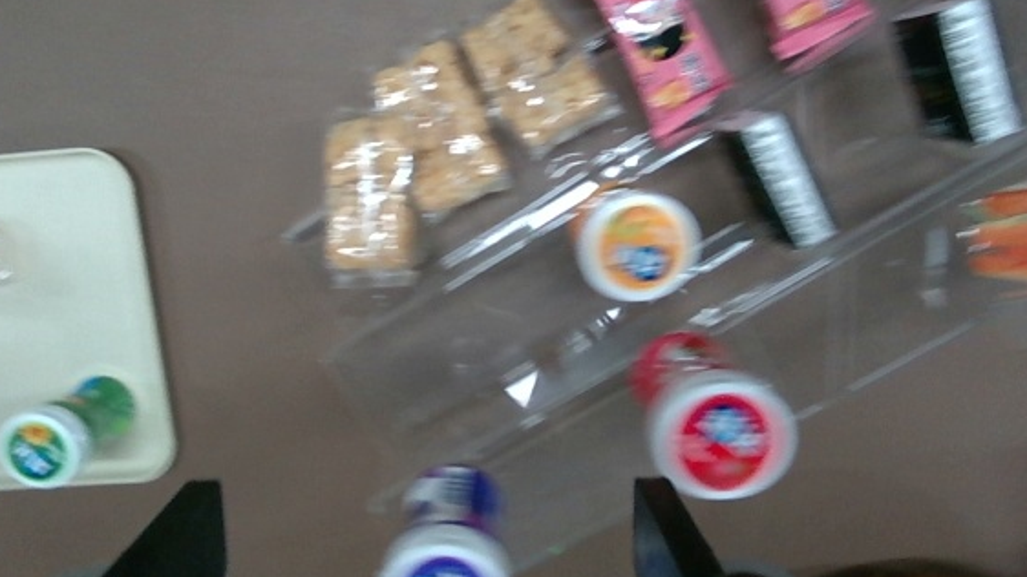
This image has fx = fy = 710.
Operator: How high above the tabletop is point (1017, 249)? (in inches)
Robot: Approximately 7.0 in
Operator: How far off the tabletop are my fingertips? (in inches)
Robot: Approximately 14.8 in
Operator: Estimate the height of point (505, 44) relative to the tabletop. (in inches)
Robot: Approximately 1.3 in
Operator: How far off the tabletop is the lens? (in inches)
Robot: Approximately 20.4 in
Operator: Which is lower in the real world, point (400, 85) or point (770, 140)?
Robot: Point (400, 85)
